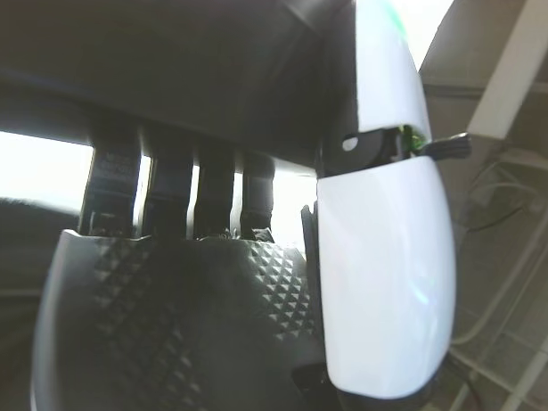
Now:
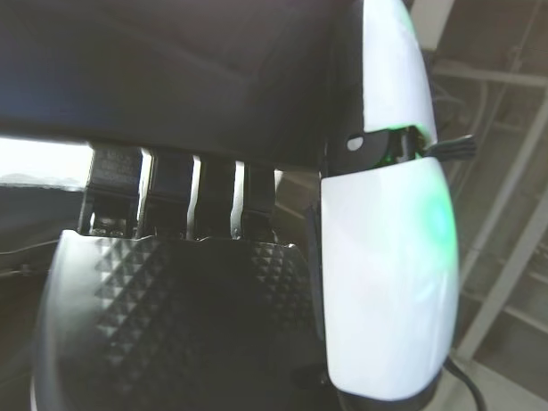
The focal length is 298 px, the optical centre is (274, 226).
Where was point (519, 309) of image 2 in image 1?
out of view
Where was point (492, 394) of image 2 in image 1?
out of view
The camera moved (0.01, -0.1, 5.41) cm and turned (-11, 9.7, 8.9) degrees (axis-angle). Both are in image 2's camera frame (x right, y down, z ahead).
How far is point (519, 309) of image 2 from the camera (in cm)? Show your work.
Match in image 1: out of view, so can't triangulate
Depth by eye ≈ 212.2 cm
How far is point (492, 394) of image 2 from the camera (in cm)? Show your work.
Match in image 1: out of view, so can't triangulate
Depth by eye ≈ 224.0 cm
